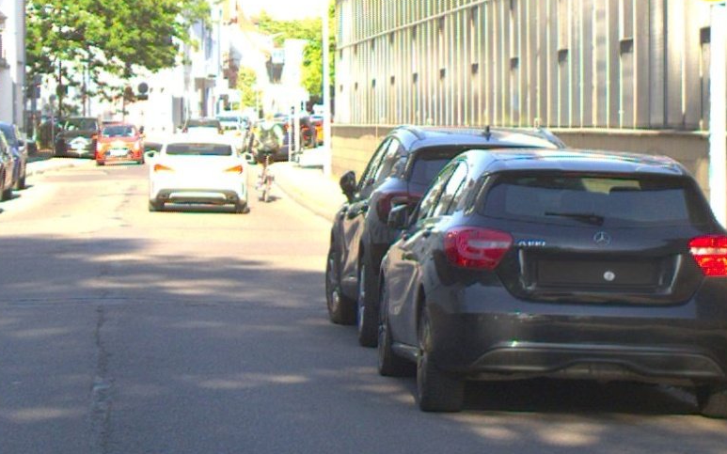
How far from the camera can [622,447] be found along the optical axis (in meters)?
16.0

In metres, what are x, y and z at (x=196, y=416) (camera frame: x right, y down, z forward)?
(-0.87, 0.98, 16.78)

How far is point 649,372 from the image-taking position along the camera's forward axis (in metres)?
17.2

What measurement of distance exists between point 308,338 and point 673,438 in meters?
7.26

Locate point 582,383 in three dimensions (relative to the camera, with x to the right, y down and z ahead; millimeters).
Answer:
(1158, 821, 17201)

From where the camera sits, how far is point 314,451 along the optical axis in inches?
608

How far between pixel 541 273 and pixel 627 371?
0.69m

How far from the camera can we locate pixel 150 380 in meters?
19.1

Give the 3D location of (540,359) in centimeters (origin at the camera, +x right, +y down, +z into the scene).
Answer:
(93, 69, 1711)

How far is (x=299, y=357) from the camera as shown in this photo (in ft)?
70.8

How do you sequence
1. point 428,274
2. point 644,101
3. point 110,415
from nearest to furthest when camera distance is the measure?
1. point 110,415
2. point 428,274
3. point 644,101

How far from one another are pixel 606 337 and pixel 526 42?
31105 mm

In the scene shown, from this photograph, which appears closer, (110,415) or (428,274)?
(110,415)

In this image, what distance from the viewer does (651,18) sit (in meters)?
36.1

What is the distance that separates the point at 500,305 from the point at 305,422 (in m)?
1.23

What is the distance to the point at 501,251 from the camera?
56.3 ft

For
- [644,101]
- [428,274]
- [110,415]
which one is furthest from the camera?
[644,101]

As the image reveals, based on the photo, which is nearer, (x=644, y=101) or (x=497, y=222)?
(x=497, y=222)

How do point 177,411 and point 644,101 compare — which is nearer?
point 177,411

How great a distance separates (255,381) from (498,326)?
2885mm

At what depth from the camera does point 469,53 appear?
55.8 meters

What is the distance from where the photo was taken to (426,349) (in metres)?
19.5

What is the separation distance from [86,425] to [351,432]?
4.36 feet
